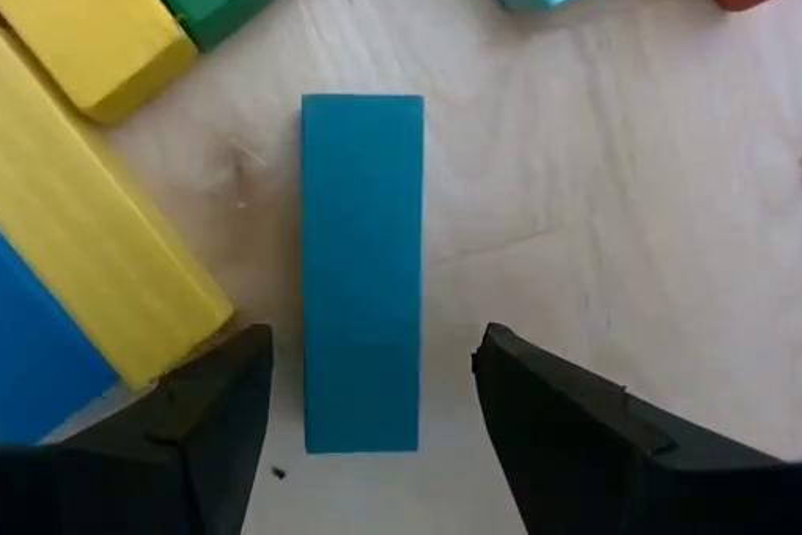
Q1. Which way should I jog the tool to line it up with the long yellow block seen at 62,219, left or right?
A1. With the gripper as reference, the long yellow block seen at 62,219 sits to the left.

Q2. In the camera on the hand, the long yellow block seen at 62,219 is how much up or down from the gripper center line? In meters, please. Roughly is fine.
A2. In the wrist view, the vertical jog that puts the tool tip in line with the long yellow block seen at 62,219 is 0.03 metres up.

